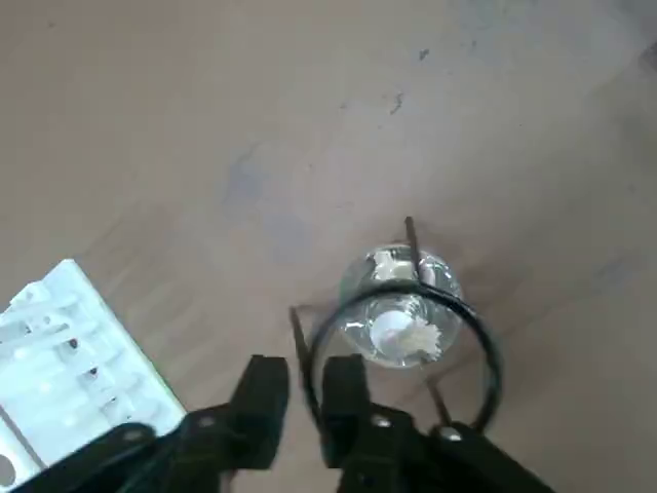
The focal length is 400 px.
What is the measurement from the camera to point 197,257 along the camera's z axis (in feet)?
1.02

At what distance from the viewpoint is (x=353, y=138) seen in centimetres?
27.7

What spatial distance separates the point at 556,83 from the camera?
0.25m

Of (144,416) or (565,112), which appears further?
(144,416)

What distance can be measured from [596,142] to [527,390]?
172 millimetres

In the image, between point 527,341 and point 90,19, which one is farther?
point 90,19

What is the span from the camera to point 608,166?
0.25 m

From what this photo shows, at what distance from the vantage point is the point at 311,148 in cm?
28.3

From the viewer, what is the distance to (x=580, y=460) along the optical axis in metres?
0.28

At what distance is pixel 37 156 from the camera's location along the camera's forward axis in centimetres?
32.6

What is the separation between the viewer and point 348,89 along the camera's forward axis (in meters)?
0.27

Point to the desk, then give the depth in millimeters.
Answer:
(204, 122), 296 millimeters

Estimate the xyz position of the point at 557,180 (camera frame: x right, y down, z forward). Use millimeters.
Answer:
(147, -46, 256)

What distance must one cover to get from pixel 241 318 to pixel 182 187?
112mm

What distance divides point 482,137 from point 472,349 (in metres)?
0.15

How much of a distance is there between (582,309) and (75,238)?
390mm

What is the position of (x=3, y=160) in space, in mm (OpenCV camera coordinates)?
(-277, -76, 333)

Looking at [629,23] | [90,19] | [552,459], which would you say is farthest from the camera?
[90,19]
